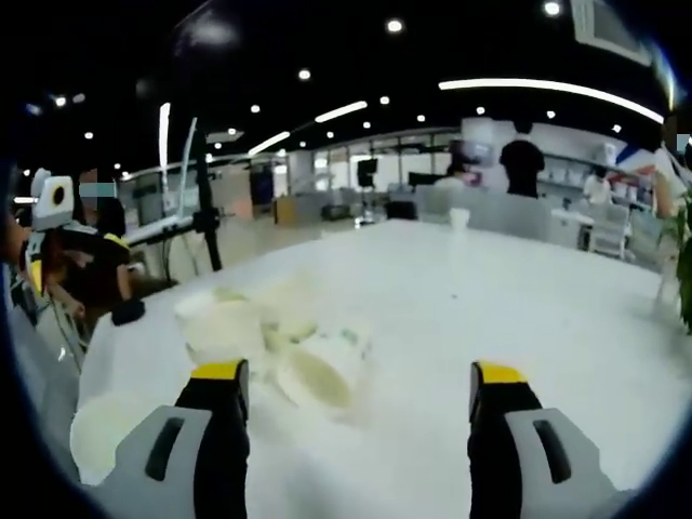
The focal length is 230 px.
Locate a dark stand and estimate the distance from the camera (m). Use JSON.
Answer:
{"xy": [203, 205], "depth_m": 0.568}

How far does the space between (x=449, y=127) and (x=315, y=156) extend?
3605 mm

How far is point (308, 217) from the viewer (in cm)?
560.5

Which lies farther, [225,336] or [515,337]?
[515,337]

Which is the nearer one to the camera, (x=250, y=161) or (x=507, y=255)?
(x=507, y=255)

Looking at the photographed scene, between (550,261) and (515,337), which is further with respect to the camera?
(550,261)

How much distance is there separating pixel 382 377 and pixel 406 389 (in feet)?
0.094

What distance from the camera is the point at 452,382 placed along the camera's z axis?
0.194 meters

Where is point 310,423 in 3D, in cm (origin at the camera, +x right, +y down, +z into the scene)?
(-3.9, 13.7, 16.0)

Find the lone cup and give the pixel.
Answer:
(103,427)

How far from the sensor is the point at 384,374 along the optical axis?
0.216 metres

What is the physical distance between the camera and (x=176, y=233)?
1.381 ft

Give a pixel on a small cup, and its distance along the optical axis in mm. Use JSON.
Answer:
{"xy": [463, 216], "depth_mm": 762}

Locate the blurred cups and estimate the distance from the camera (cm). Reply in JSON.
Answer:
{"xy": [234, 324], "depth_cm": 18.1}

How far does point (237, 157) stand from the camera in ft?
17.694

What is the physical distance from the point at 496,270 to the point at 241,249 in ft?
14.458

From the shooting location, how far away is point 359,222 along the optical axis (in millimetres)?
5461

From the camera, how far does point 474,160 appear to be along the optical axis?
2432mm

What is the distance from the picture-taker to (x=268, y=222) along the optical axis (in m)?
6.000

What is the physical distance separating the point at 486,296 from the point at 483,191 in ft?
2.357

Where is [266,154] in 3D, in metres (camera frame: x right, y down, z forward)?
(-2.473, -3.028, 5.494)
